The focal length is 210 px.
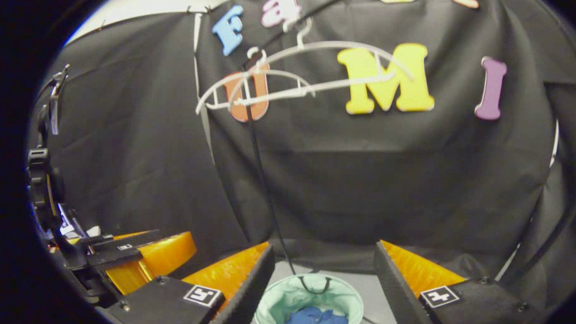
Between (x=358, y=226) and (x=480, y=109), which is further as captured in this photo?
(x=358, y=226)

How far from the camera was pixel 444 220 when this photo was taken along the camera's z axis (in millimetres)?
632

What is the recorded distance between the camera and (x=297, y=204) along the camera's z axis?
3.037 feet

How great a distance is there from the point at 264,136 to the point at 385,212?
0.65 meters

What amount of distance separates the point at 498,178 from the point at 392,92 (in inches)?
22.84

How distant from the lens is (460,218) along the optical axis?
58.7 centimetres

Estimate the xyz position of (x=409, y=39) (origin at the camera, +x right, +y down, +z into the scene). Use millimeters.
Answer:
(395, -503, 486)

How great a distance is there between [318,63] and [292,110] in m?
0.24

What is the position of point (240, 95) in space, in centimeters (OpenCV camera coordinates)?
(-21.8, -32.7, 83.4)

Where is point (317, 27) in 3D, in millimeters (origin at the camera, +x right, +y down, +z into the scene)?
(83, -602, 628)

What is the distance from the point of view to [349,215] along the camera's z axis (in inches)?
33.00

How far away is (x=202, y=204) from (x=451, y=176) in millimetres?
1205

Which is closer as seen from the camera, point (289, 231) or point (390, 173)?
point (390, 173)

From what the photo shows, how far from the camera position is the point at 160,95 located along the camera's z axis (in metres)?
0.86

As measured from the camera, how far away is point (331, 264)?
36.07 inches

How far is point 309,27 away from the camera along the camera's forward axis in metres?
0.64

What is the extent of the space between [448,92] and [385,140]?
31.5 centimetres

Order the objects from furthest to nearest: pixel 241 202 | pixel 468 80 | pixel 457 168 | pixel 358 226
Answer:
pixel 241 202, pixel 358 226, pixel 457 168, pixel 468 80

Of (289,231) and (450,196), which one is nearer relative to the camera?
(450,196)

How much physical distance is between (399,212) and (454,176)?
0.957 feet

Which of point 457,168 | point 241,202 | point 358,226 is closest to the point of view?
point 457,168

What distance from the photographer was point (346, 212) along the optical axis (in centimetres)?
83.9

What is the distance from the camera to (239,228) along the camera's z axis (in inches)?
42.76
